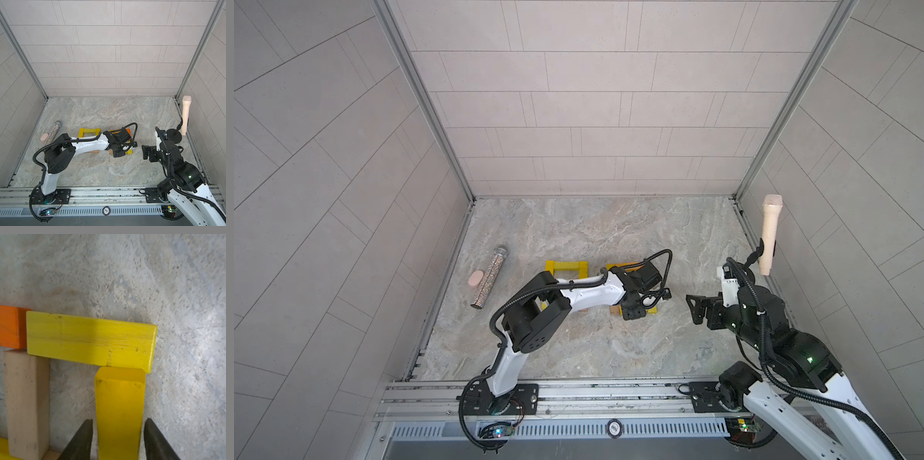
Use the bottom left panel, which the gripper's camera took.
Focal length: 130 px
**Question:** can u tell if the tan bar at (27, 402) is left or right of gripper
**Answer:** left

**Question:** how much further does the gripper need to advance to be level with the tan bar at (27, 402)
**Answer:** approximately 9 mm

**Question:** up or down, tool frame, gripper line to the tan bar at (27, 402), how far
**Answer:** up 10 mm

